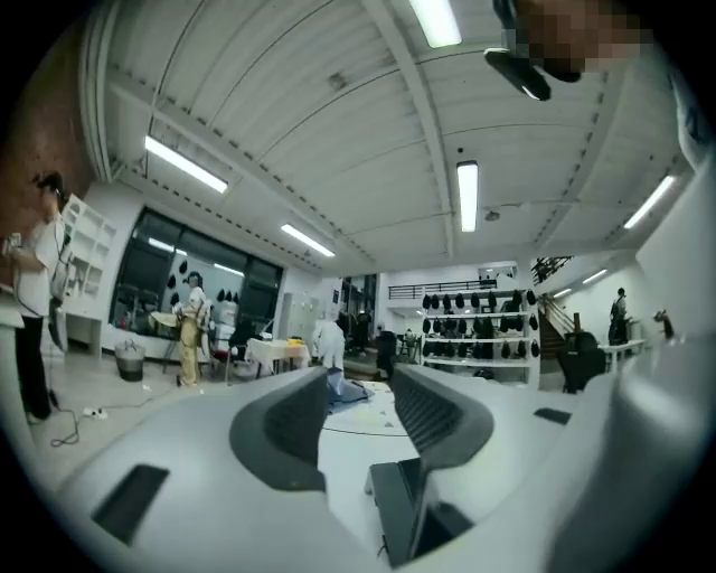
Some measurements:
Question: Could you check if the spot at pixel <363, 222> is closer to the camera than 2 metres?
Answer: no

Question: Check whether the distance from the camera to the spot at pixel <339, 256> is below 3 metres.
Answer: no

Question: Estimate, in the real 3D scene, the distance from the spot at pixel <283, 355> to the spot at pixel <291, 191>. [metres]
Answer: 2.43 metres

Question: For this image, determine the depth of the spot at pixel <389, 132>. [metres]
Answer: 1.30 metres

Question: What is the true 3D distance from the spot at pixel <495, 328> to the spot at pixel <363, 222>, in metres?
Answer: 3.02 metres

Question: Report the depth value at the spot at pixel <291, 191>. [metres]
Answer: 2.21 metres

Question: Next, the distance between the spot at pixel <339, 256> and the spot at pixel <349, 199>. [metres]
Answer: 2.09 metres

